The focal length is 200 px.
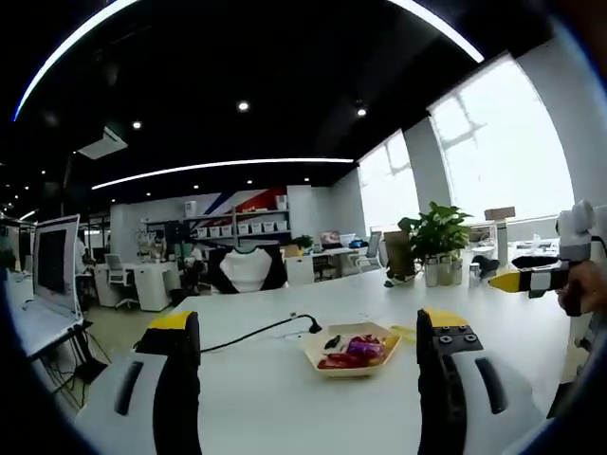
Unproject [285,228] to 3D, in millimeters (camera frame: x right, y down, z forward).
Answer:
(-569, 87, 4958)

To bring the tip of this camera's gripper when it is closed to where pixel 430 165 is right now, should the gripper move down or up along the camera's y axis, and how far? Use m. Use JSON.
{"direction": "up", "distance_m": 0.879}

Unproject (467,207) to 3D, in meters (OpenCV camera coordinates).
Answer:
(1.916, -0.221, 1.842)

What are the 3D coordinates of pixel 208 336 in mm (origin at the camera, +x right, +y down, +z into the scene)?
(-294, 326, 462)

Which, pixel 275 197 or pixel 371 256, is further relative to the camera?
pixel 275 197

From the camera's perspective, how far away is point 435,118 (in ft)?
6.68

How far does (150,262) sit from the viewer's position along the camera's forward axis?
2.92m

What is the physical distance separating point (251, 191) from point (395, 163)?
12.124ft

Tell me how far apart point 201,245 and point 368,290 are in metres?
4.70

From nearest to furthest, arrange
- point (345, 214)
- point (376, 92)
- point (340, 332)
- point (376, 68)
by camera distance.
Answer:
point (340, 332) → point (376, 68) → point (376, 92) → point (345, 214)

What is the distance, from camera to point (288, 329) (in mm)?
528

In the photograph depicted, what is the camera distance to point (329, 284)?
103.6cm

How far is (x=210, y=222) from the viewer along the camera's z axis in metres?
4.78

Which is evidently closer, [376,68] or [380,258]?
[376,68]

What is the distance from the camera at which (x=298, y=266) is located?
9.224 feet

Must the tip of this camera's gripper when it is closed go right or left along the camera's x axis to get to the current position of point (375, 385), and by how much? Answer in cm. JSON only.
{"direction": "right", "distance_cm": 11.6}

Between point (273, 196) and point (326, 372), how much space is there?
5.21 metres

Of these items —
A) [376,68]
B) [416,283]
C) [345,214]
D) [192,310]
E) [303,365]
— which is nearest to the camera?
[303,365]

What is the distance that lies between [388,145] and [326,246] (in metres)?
2.13

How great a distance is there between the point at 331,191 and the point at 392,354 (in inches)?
211.40

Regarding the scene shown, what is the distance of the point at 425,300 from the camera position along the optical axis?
56.7 cm

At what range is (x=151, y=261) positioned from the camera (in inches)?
117.74

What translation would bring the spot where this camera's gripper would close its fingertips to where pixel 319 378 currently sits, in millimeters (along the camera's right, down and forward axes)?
(22, 234, 165)

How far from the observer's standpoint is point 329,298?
2.625ft

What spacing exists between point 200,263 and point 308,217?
293.2 centimetres

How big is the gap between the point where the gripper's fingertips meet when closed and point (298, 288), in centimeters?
93.9
